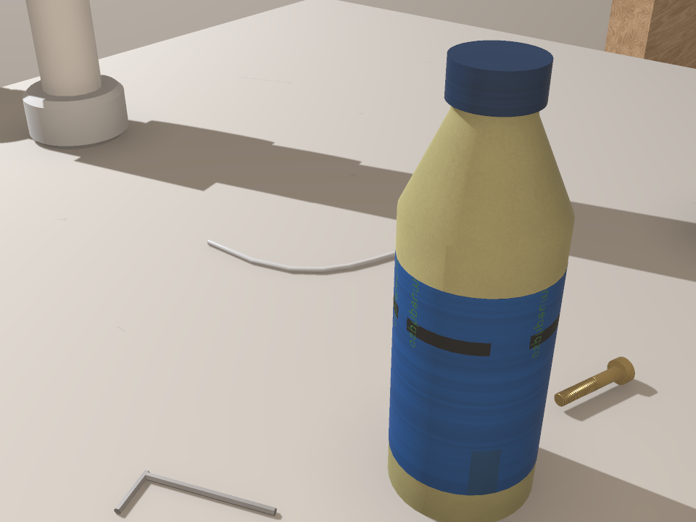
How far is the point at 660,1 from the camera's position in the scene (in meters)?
2.446

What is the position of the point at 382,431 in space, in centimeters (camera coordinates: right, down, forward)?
(1.4, 6.9, 33.7)

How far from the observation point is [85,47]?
22.43 inches

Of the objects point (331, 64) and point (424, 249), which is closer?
point (424, 249)

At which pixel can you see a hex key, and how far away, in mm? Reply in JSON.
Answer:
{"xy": [193, 490], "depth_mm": 307}

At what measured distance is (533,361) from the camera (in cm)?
26.5

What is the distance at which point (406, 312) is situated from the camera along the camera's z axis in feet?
0.874

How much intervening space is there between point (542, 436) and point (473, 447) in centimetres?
7.0

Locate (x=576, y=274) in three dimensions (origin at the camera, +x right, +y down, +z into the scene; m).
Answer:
(0.121, 0.007, 0.443)

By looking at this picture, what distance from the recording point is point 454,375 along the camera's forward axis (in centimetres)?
26.3

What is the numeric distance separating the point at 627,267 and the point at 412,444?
21.5 centimetres

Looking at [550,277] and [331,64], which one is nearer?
[550,277]

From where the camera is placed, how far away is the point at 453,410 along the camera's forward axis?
0.270m

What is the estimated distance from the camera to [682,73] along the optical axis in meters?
0.736

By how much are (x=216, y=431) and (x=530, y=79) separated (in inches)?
7.56

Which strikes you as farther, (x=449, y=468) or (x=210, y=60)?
(x=210, y=60)

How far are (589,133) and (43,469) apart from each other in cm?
45.3

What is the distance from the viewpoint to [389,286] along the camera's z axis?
0.432 m
